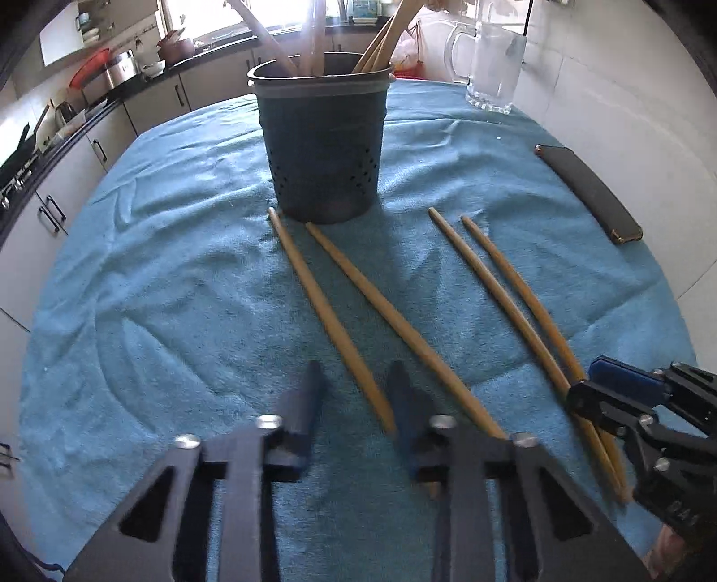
- What's the camera's distance to pixel (470, 325)?
- 141 millimeters
- Pixel (170, 213) — depth?
- 195 millimeters
- Which is more close to camera, the dark perforated holder at (324, 143) or pixel (517, 263)?
- the dark perforated holder at (324, 143)
